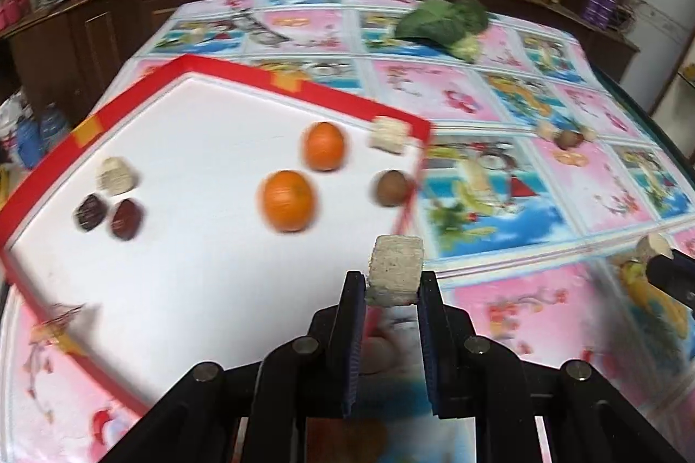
Please work out how wide the brown round fruit is.
(a) 7.6 centimetres
(b) 2.4 centimetres
(c) 1.3 centimetres
(d) 4.3 centimetres
b
Seen from the camera, which is farther off, the red-edged white tray or the brown round fruit?
(a) the brown round fruit
(b) the red-edged white tray
a
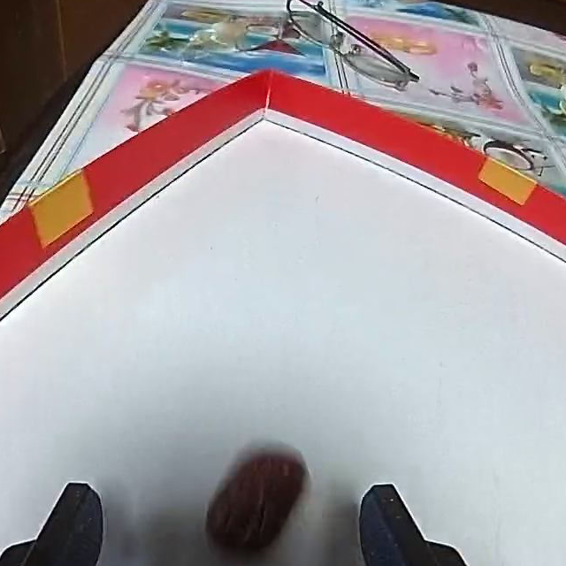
Please work out how wide the dark red wrinkled date is.
1.9 centimetres
Seen from the camera, which is farther off, the red-rimmed tray or the dark red wrinkled date?
(a) the red-rimmed tray
(b) the dark red wrinkled date
a
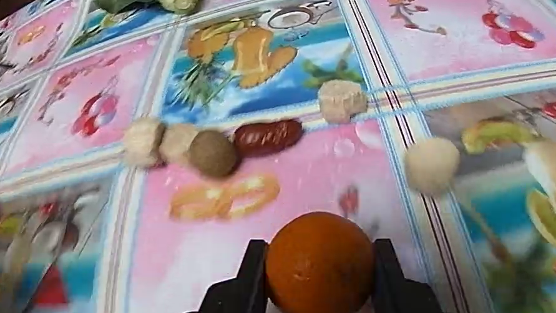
Seen from the camera, which is farther off, the red date or the orange?
(a) the orange
(b) the red date
b
